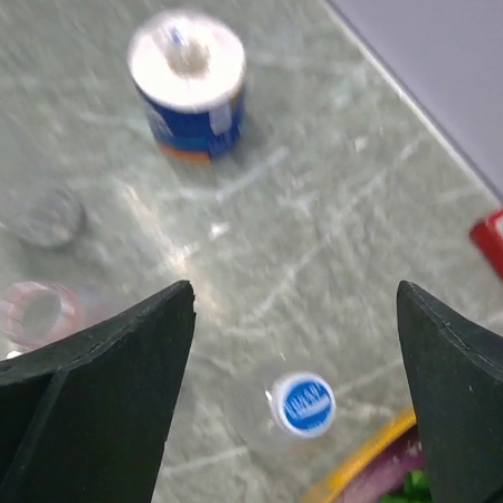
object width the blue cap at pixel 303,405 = 0.034 metres
